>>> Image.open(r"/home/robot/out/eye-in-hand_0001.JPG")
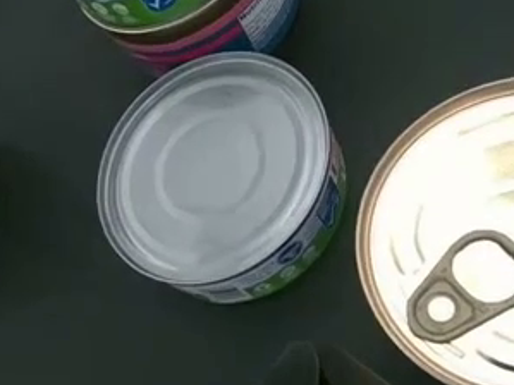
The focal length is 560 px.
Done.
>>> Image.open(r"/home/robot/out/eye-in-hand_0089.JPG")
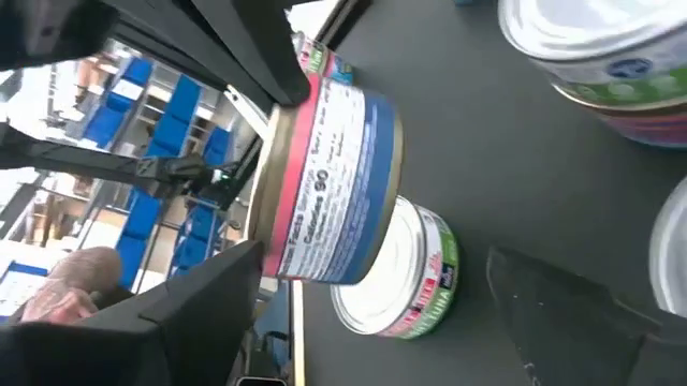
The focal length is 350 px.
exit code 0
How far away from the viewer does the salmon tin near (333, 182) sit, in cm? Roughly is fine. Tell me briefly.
Maybe 11 centimeters.
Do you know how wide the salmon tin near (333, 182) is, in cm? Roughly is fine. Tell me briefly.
Close to 4 centimeters.
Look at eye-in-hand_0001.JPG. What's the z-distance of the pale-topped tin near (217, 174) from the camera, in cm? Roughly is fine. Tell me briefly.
18 centimeters or so.
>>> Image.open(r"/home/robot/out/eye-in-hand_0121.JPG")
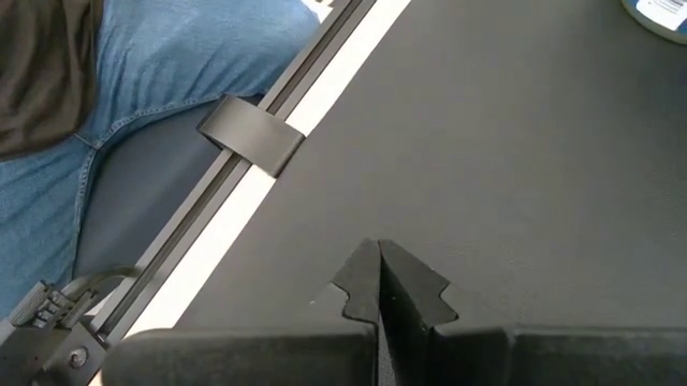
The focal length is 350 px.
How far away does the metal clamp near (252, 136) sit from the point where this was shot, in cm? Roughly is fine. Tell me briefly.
I'd say 17 centimeters.
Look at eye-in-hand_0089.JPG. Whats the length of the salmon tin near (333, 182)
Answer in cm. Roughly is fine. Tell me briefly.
Looks like 7 centimeters.
